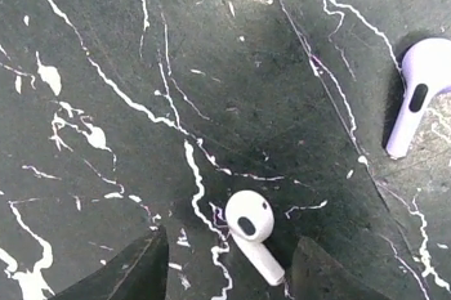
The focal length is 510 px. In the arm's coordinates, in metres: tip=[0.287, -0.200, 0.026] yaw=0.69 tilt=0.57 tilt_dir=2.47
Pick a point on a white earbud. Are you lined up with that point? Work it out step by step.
White earbud: at (250, 219)
Spot straight below the gripper: (231, 233)
Gap right in the image ≈ 0.005 m
Gap up in the image ≈ 0.005 m
Image right, in the arm's axes = (cos(yaw), sin(yaw)) = (cos(0.69), sin(0.69)) = (0.771, 0.637)
Image up, in the arm's axes = (-sin(yaw), cos(yaw)) = (-0.637, 0.771)
Move = gap right · image right + gap up · image up = 0.005 · (0.771, 0.637) + 0.005 · (-0.637, 0.771) = (0.001, 0.007) m
Goal = tip + move = (0.287, -0.200) + (0.001, 0.007) = (0.288, -0.193) m
Length of the move = √(0.001² + 0.007²) = 0.007 m
Lined up (within 0.02 m)? 0.007 < 0.02, so yes
